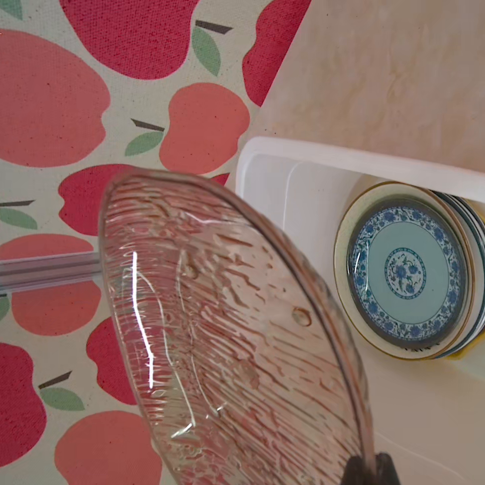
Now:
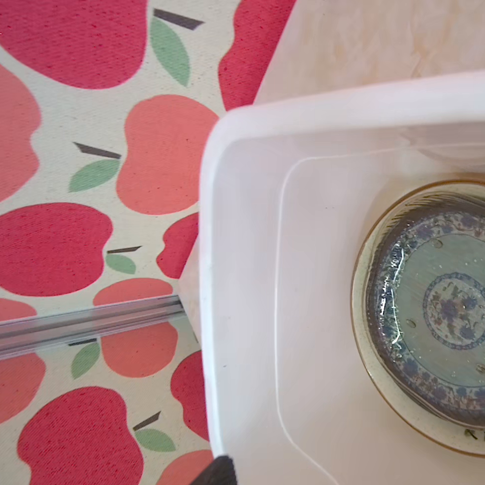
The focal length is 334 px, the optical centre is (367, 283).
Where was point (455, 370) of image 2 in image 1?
[400, 312]
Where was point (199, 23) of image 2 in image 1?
[229, 29]
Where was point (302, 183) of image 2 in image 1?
[301, 176]
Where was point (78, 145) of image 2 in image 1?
[134, 121]
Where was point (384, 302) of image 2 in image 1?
[358, 261]
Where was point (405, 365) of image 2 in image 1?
[369, 305]
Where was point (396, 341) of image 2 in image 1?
[365, 288]
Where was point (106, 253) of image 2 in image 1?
hidden
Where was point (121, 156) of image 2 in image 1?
[164, 129]
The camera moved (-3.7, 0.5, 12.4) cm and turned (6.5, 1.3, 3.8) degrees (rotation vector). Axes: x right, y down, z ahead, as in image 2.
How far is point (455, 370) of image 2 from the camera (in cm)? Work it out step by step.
Same point in image 1: (400, 312)
Lens distortion: small, but non-square pixels can throw off triangulation
Depth ≈ 25.3 cm
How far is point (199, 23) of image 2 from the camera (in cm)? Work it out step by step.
Same point in image 1: (229, 29)
Lens distortion: small, but non-square pixels can throw off triangulation
Depth ≈ 35.2 cm
